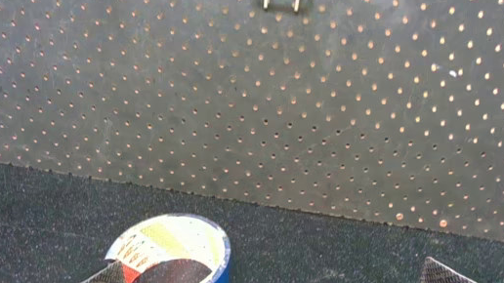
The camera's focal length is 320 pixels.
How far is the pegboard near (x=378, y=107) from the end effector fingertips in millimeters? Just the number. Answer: 262
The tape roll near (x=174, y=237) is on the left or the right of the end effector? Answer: left
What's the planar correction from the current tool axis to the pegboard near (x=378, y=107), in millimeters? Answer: right: 101 and down: 27
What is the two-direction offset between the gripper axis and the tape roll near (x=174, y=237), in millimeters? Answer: left: 90 and down: 114
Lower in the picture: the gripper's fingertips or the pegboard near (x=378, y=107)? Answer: the gripper's fingertips
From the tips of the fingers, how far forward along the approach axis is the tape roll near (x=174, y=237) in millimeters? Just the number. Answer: 142
